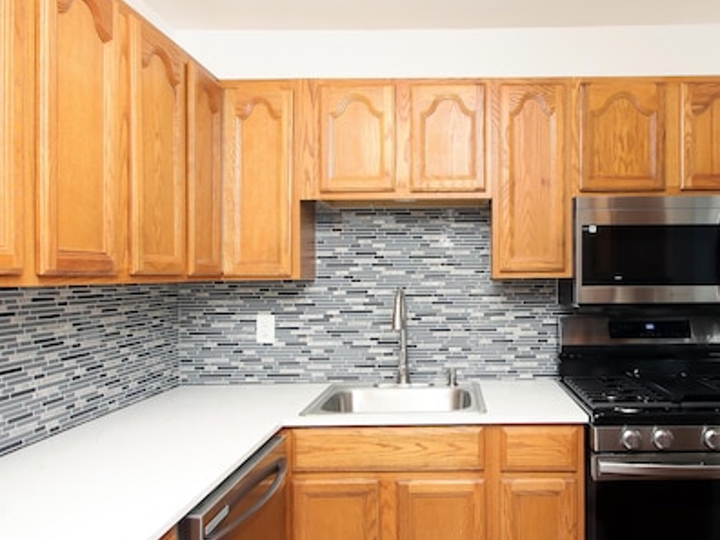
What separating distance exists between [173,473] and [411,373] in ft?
4.10

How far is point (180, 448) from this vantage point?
1.63m

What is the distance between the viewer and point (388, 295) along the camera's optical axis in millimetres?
2487

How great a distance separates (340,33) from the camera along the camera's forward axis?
8.21 ft

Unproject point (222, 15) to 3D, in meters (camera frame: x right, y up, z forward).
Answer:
(-0.56, 1.06, 2.44)

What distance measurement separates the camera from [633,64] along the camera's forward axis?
2.33 m

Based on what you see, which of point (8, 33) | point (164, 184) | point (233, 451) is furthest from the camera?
point (164, 184)

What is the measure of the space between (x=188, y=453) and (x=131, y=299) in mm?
894

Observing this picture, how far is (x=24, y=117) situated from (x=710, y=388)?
224 centimetres

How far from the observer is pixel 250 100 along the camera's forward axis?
228 centimetres

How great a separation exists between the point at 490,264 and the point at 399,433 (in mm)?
896

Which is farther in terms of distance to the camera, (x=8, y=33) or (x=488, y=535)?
(x=488, y=535)

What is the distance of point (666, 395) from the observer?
187cm

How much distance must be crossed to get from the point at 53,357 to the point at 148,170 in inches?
25.4

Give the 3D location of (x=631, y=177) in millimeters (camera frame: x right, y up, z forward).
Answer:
(1070, 365, 2075)

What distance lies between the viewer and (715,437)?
66.2 inches

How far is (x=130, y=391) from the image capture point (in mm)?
2234

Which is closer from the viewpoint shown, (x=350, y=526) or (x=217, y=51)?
(x=350, y=526)

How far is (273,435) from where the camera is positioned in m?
1.86

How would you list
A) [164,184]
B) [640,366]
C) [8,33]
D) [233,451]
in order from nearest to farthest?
1. [8,33]
2. [233,451]
3. [164,184]
4. [640,366]

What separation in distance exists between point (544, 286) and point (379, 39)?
131 centimetres

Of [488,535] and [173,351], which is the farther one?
[173,351]

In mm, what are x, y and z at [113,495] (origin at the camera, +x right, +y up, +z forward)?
(-528, -493, 1301)
